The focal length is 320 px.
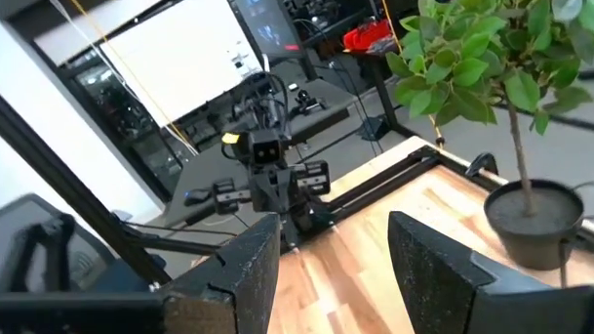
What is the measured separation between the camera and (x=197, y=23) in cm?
314.4

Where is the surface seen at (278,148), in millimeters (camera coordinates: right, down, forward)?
(-29, -29, 508)

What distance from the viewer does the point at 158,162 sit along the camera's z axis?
3.733 meters

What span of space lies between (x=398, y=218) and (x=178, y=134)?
141.75 inches

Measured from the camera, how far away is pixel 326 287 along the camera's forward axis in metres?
0.633

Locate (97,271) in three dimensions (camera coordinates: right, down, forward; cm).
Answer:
(-116.5, 60.6, 185.3)

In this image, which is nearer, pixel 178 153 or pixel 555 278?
pixel 555 278

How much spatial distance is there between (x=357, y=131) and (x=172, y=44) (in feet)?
6.780

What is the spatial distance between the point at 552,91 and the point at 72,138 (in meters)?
3.869

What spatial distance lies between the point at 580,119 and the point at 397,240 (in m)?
2.610

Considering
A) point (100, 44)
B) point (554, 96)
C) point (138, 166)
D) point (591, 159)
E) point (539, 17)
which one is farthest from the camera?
point (138, 166)

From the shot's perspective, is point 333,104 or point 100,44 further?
point 100,44

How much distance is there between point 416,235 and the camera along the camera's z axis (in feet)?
0.272

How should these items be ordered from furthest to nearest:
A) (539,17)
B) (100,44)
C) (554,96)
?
(100,44)
(554,96)
(539,17)

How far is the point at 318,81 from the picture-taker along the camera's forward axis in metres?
1.430

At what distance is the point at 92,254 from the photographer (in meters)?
1.876

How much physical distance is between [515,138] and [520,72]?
0.426 feet

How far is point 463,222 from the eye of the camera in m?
0.608

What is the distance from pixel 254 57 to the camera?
332.0 cm

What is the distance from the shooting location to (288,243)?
780 millimetres

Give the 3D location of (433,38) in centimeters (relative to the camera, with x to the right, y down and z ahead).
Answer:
(14.8, -13.9, 33.7)

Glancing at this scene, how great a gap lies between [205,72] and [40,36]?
154.6 cm

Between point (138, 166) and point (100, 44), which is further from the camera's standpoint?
point (138, 166)
